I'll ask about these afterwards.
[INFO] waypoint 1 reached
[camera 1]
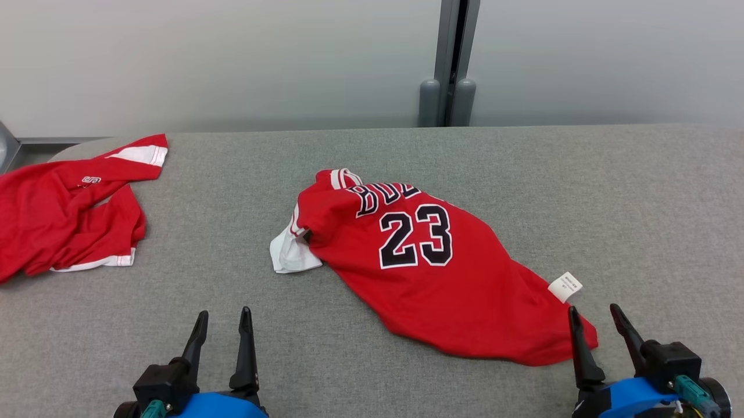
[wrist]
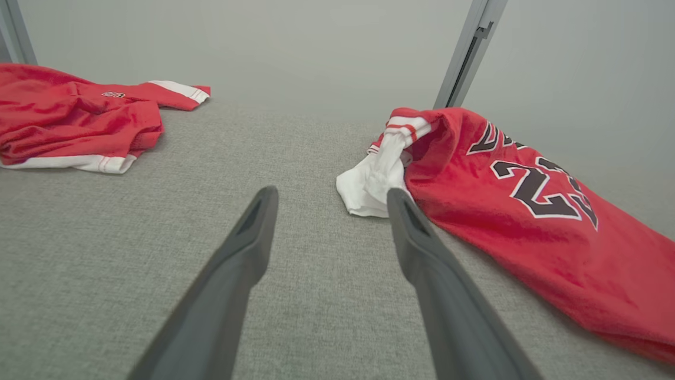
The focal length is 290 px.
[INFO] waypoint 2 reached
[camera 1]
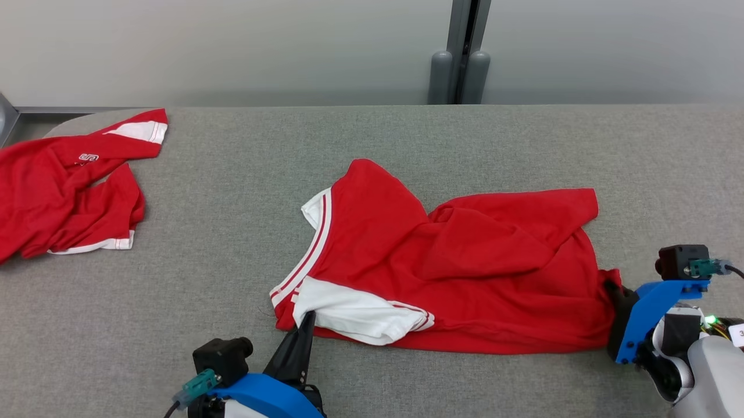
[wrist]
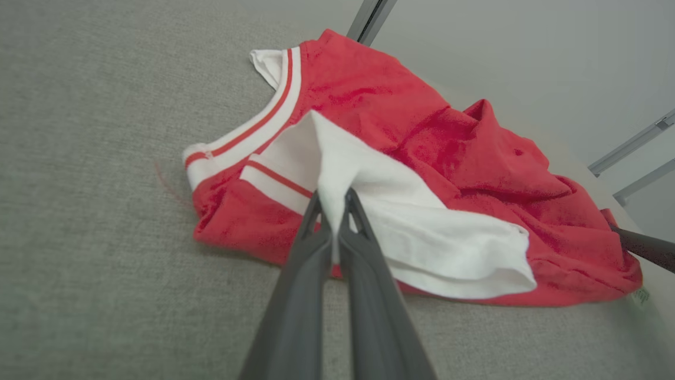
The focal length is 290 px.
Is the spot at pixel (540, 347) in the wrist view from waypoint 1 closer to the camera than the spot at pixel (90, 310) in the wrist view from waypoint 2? No
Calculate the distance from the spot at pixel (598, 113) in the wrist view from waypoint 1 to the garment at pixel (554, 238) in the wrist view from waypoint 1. 71.8 centimeters
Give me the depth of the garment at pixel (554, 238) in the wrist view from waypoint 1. 20.5 centimeters
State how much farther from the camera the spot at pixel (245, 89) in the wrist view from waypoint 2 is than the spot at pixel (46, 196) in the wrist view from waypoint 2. 8.3 centimeters
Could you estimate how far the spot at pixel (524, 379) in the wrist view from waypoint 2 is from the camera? 16.8 centimeters
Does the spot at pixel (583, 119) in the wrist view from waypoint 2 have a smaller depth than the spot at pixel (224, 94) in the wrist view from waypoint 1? No
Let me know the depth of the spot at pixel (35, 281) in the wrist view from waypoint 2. 9.8 centimeters
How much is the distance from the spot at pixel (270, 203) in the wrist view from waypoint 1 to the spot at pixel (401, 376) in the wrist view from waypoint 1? 12.2 centimeters
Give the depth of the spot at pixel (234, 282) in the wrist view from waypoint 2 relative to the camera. 12.7 centimeters
